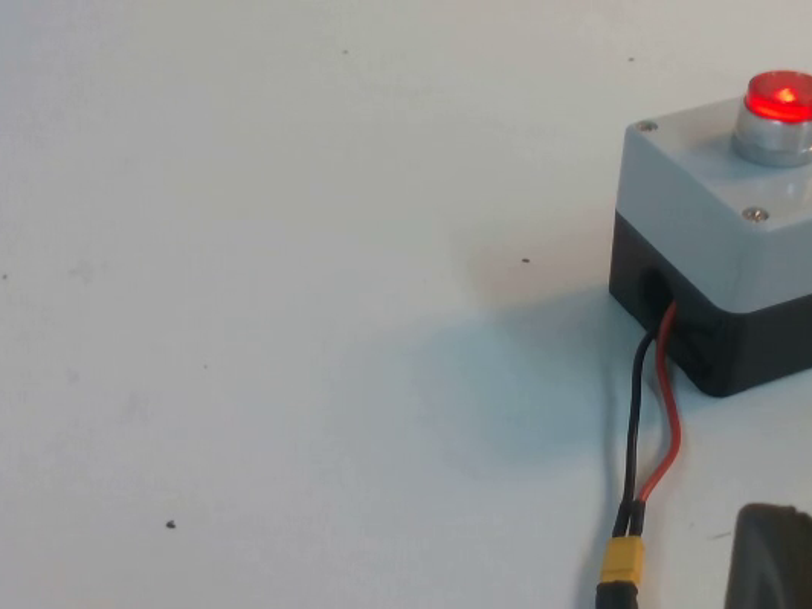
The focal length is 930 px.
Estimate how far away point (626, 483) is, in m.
0.273
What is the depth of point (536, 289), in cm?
35.3
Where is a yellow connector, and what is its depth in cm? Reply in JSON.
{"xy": [628, 560], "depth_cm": 24.5}
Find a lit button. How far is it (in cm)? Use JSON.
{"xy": [785, 99], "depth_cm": 27.3}
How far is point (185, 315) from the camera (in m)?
0.351
